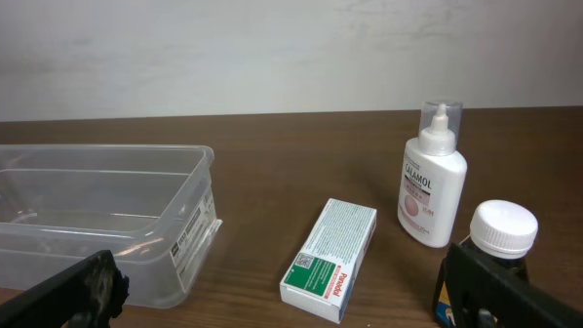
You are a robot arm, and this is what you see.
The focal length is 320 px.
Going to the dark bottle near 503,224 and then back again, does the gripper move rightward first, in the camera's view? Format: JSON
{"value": "yes"}
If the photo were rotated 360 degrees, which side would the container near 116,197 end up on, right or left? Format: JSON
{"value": "left"}
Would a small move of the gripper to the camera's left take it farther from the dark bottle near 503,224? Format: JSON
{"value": "yes"}
